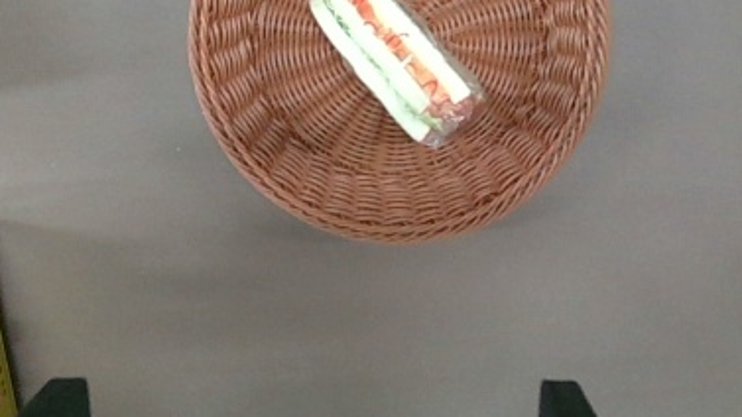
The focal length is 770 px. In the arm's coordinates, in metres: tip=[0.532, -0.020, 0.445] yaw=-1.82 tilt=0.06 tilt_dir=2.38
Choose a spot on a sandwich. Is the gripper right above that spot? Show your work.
Sandwich: pixel (396, 54)
Going straight down, the gripper lands at: (375, 93)
Offset right in the picture ≈ 0.016 m
Offset up in the picture ≈ 0.038 m
Picture right, in the arm's axes = (cos(yaw), sin(yaw)) = (cos(-1.82), sin(-1.82)) = (-0.247, -0.969)
Picture up, in the arm's axes = (-sin(yaw), cos(yaw)) = (0.969, -0.247)
Move = offset right × picture right + offset up × picture up = 0.016 × (-0.247, -0.969) + 0.038 × (0.969, -0.247) = (0.033, -0.025) m
New position = tip + move = (0.532, -0.020) + (0.033, -0.025) = (0.565, -0.045) m
Length of the move = √(0.033² + (-0.025)²) = 0.041 m
Lined up (within 0.02 m)? 0.041 ≥ 0.02, so no
